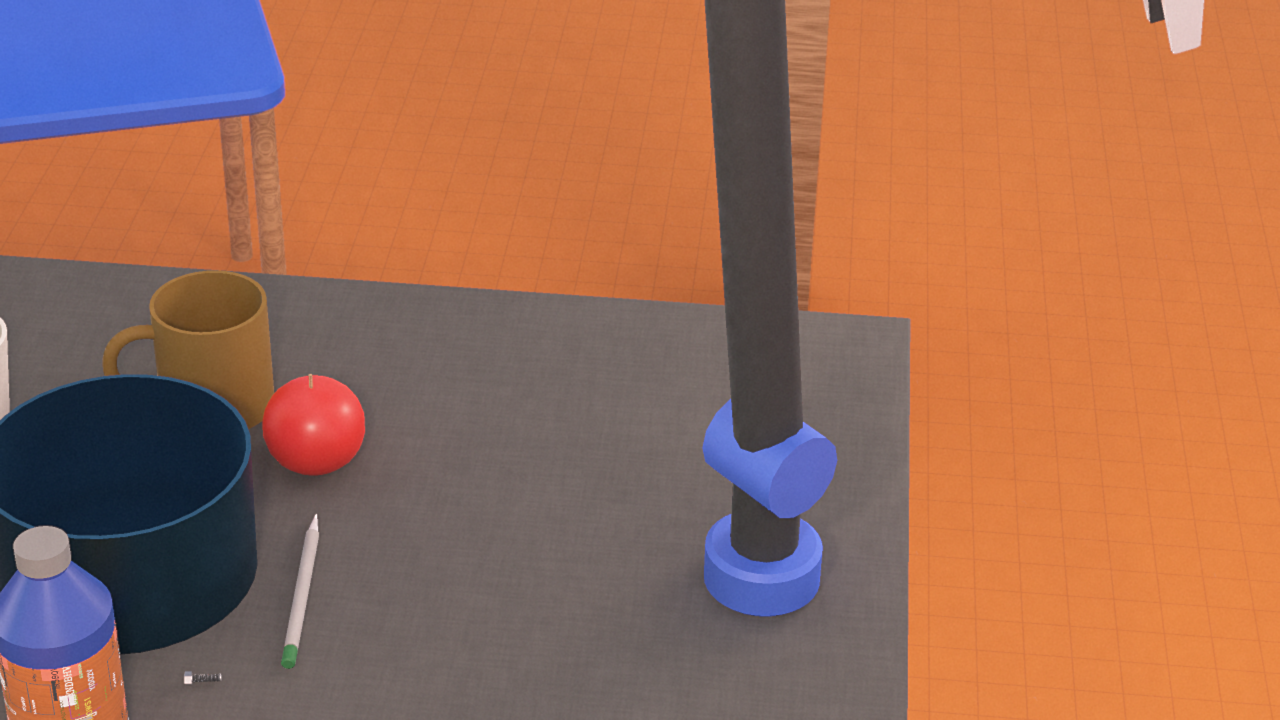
Operator: distance from camera to the pen located at (x=300, y=596)?
(A) 1.05 m (B) 2.28 m (C) 1.55 m
Robot: (C) 1.55 m
Operator: distance from camera to the bottle located at (x=58, y=636)?
(A) 1.36 m (B) 3.10 m (C) 0.90 m (D) 2.05 m
Robot: (A) 1.36 m
Operator: distance from camera to the bolt located at (x=199, y=678)?
(A) 1.49 m (B) 2.62 m
Robot: (A) 1.49 m
Operator: distance from camera to the mug located at (x=209, y=354)?
(A) 1.06 m (B) 1.66 m
Robot: (B) 1.66 m
Operator: distance from camera to point (x=294, y=626)?
(A) 1.53 m (B) 0.95 m (C) 2.46 m
Robot: (A) 1.53 m
Operator: distance from camera to point (x=97, y=127)?
(A) 2.61 m (B) 5.25 m
Robot: (A) 2.61 m
